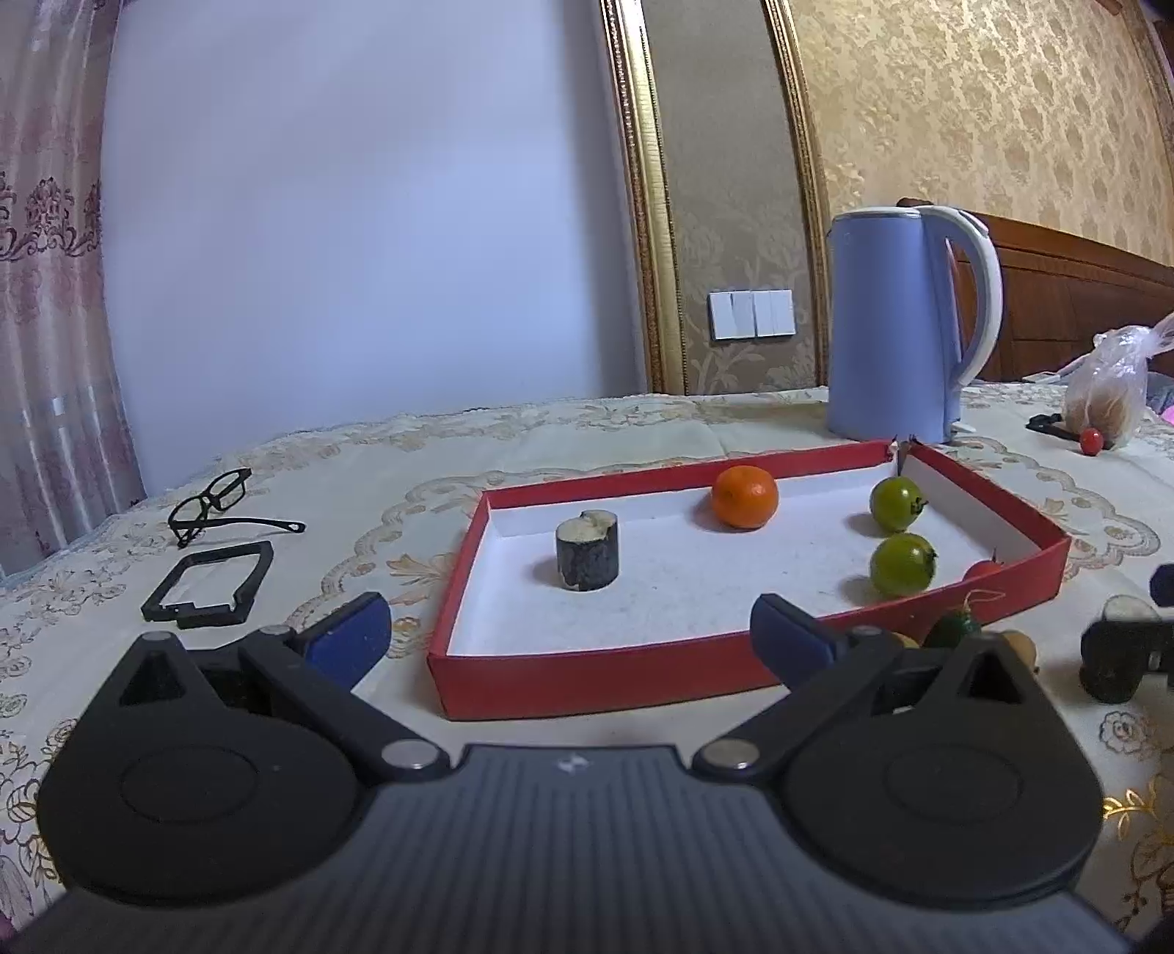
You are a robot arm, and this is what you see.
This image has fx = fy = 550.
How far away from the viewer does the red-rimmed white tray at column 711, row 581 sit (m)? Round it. 0.28
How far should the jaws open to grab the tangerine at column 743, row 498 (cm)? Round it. 4
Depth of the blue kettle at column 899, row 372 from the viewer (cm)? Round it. 44
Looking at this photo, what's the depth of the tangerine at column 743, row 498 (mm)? 328
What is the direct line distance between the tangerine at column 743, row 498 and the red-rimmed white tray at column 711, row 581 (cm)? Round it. 7
